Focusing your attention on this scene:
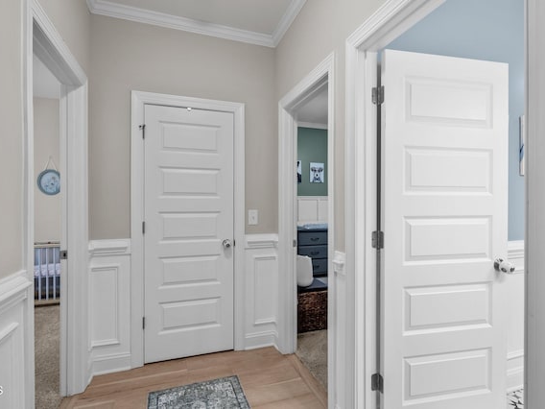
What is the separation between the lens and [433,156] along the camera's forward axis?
5.35 ft

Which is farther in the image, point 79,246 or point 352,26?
point 79,246

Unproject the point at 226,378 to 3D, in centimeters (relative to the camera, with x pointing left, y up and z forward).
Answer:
(32, -124, 226)

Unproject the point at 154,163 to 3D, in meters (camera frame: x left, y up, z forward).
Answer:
(0.91, 0.32, 2.49)

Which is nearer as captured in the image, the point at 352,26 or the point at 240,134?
the point at 352,26

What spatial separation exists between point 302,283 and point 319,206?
8.37 feet

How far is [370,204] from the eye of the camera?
161 centimetres

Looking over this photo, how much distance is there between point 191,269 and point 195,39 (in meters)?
1.87

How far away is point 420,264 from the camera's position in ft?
5.33

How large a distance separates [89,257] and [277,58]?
2.19m

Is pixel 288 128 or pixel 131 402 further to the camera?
pixel 288 128

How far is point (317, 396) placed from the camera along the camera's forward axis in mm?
2052

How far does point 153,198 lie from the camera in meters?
2.49

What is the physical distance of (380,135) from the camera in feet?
5.30

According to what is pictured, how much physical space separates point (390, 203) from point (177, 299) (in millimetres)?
1839

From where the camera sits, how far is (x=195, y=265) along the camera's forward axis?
2.60 metres

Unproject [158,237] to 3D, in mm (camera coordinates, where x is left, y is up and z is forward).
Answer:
(892, -260, 2513)

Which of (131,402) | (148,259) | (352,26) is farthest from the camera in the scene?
(148,259)

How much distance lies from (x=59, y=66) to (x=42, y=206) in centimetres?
324

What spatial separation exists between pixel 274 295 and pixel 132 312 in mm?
1149

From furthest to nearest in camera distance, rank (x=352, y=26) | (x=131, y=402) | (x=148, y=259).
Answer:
(x=148, y=259) > (x=131, y=402) > (x=352, y=26)

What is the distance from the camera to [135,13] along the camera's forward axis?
2428mm

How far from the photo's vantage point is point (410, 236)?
161cm
